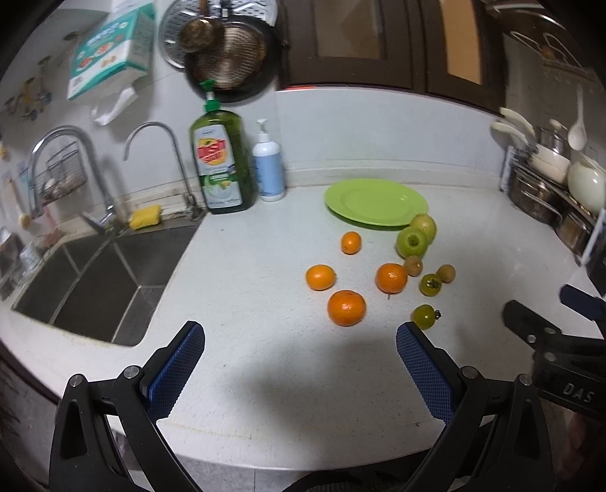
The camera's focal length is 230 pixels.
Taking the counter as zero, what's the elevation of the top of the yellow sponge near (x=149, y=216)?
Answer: 2.0 centimeters
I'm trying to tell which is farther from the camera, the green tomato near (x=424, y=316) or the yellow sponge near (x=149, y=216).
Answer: the yellow sponge
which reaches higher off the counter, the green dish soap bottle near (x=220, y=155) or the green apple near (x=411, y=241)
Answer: the green dish soap bottle
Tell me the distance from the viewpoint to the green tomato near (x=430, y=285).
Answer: 26.3 centimeters
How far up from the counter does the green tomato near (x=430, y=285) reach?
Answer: 2.6 centimeters
